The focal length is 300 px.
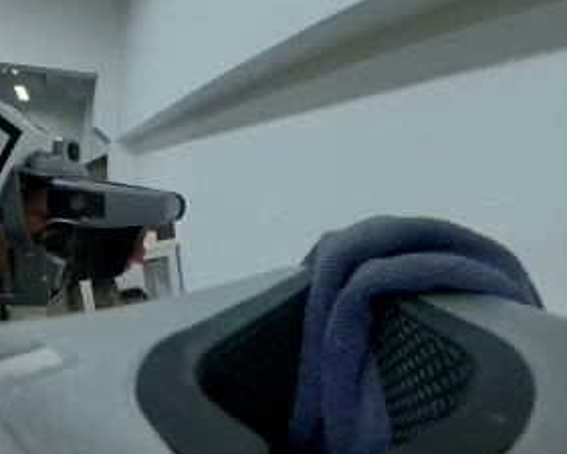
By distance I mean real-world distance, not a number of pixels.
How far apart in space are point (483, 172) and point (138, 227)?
1.889 feet

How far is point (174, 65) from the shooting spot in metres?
1.33

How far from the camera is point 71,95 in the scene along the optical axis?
11.840ft

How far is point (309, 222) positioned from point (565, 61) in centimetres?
79.4

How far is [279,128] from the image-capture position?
1.00m

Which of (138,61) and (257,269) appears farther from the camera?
(138,61)

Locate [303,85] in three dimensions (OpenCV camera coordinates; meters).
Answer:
(0.051, -0.428, 0.869)

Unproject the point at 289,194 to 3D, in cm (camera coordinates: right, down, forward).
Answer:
(1.8, -10.4, 101.8)

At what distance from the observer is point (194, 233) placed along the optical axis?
1.78 m

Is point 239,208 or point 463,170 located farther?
point 239,208

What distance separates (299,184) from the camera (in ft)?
3.18

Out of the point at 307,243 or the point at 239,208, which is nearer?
the point at 307,243

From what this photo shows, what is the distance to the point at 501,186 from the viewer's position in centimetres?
49.2

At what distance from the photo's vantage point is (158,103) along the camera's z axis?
157.2 centimetres

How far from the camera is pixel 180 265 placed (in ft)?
6.80

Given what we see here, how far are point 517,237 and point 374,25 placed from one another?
56.7 cm

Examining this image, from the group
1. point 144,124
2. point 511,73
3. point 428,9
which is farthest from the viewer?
point 144,124

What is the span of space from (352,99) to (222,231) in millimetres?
935

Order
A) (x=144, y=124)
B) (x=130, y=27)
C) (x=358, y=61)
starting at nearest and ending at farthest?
(x=358, y=61) < (x=144, y=124) < (x=130, y=27)

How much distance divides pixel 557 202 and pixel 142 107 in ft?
7.14

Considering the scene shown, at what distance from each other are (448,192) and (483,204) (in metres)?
0.08

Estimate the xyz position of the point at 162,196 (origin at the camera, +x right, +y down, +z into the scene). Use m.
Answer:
(-0.095, -0.020, 0.243)

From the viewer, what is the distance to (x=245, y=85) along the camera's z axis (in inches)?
43.25
